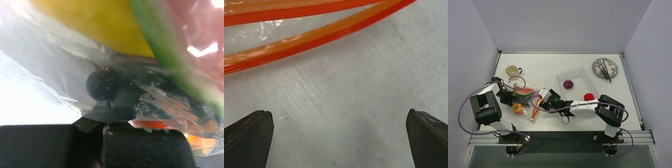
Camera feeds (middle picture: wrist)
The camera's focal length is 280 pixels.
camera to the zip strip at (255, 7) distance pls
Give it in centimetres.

It's 13.3 cm away.

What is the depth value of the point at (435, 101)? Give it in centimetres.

Somewhere near 21.8 cm.

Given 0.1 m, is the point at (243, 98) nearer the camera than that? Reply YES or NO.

NO

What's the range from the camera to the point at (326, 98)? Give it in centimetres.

I'd estimate 19.9 cm.

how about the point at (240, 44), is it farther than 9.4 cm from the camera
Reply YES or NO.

YES

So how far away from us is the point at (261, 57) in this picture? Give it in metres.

It's roughly 0.182 m from the lens.

